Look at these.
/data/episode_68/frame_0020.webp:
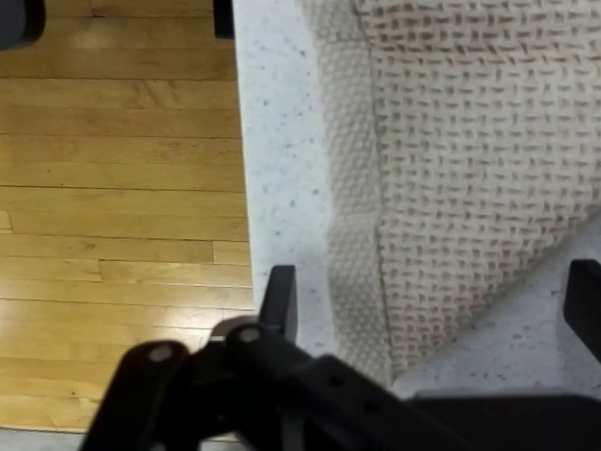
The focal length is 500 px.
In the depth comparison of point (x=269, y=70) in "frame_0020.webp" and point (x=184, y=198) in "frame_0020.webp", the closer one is point (x=269, y=70) in "frame_0020.webp".
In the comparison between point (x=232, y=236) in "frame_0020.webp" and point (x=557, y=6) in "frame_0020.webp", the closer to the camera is point (x=557, y=6) in "frame_0020.webp".
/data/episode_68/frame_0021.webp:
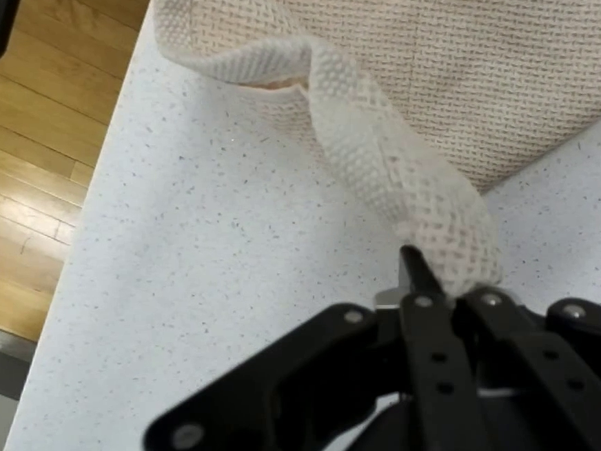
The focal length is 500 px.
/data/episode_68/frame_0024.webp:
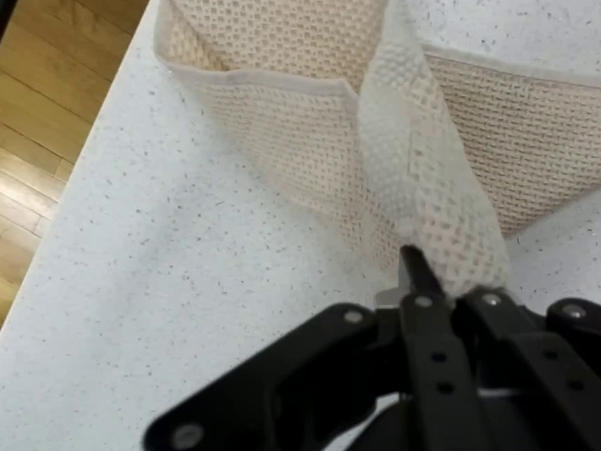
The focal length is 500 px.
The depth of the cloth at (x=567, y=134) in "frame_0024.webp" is 278 millimetres.
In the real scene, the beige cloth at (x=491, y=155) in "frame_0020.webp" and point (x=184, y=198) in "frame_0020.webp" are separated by 1036 millimetres, point to point.
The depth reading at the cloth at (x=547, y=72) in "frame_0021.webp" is 283 millimetres.
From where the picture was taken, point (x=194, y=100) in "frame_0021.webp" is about 312 millimetres away.
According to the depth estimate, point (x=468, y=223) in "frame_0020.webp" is 145 millimetres from the camera.
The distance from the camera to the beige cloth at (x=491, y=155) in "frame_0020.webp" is 141 millimetres.
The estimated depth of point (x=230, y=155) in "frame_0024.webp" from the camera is 319 millimetres.
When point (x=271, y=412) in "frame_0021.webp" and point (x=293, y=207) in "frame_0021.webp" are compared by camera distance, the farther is point (x=293, y=207) in "frame_0021.webp".
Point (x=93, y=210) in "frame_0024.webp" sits 345 millimetres from the camera.
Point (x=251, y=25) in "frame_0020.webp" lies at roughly 151 millimetres from the camera.
